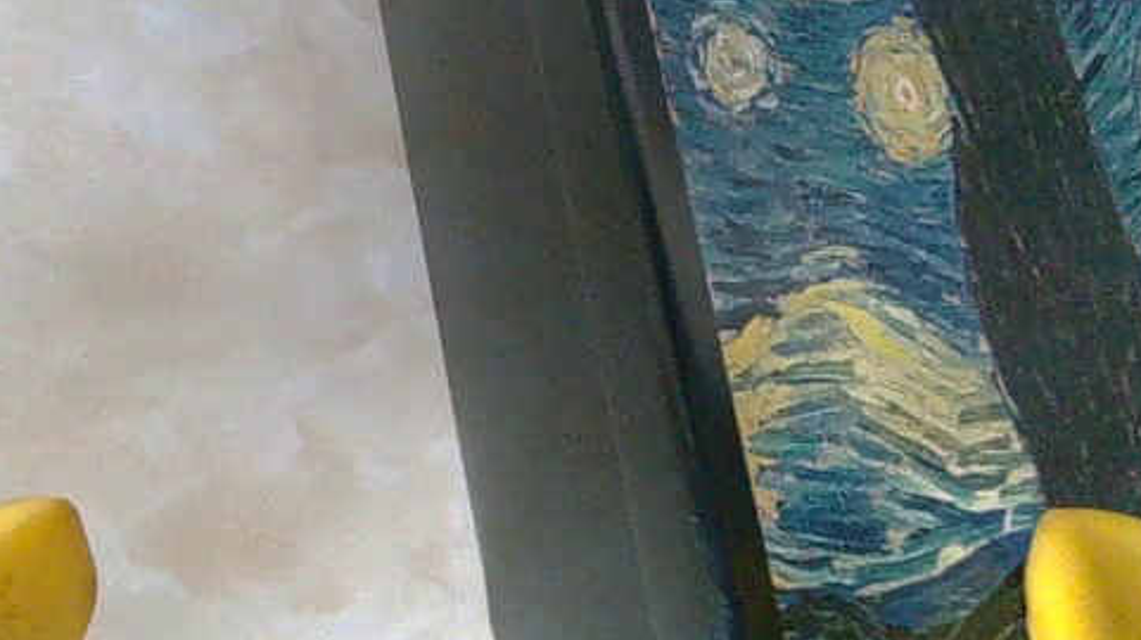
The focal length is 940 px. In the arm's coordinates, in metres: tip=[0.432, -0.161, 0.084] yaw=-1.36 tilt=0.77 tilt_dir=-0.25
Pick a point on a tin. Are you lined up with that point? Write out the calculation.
Tin: pixel (563, 352)
Going straight down, the gripper lands at: (387, 500)
Offset right in the image ≈ 0.004 m
Offset up in the image ≈ 0.021 m
Image right, in the arm's axes = (cos(yaw), sin(yaw)) = (cos(-1.36), sin(-1.36)) = (0.209, -0.978)
Image up, in the arm's axes = (-sin(yaw), cos(yaw)) = (0.978, 0.209)
Move = offset right × image right + offset up × image up = 0.004 × (0.209, -0.978) + 0.021 × (0.978, 0.209) = (0.021, 0.000) m
Goal = tip + move = (0.432, -0.161) + (0.021, 0.000) = (0.453, -0.161) m
Distance to move = √(0.021² + 0.000²) = 0.021 m
Lined up (within 0.02 m)? 0.021 ≥ 0.02, so no
